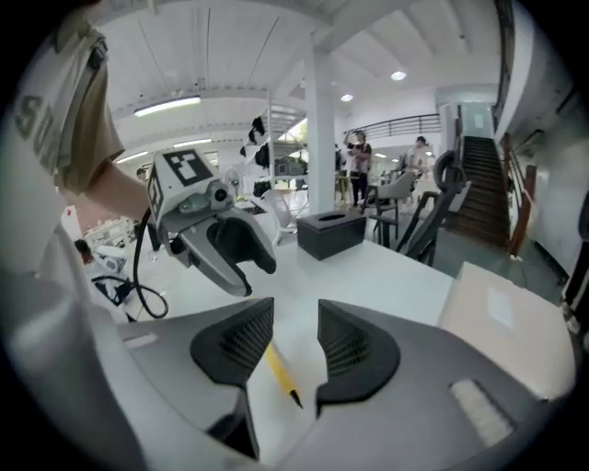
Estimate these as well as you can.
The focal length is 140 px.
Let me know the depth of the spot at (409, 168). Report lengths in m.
1.813

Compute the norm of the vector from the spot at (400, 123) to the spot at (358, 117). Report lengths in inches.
85.4

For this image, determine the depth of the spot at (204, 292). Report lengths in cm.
26.7

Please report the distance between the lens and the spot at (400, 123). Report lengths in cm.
402.9

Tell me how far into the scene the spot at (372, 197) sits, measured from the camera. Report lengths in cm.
126.6

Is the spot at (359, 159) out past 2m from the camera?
Yes.

